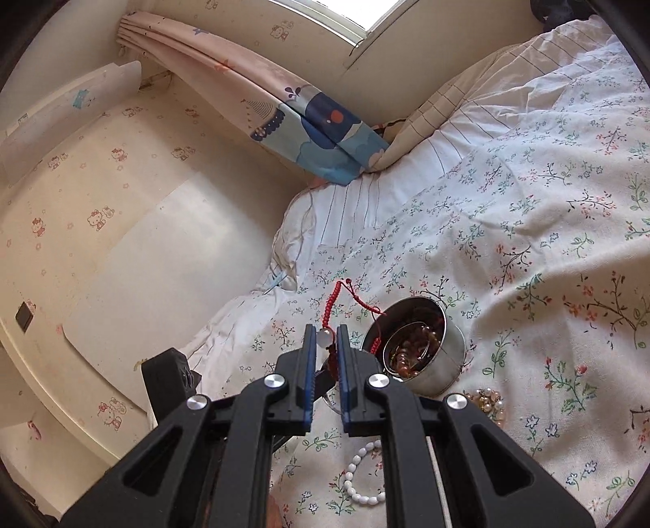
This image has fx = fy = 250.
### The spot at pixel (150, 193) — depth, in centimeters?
84.3 cm

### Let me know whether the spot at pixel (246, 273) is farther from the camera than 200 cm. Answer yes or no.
no

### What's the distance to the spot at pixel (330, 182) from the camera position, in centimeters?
95.5 cm

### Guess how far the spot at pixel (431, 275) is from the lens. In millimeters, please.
300 mm

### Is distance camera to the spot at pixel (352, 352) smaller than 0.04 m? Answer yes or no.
no

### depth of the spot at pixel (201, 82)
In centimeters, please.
80.8 cm

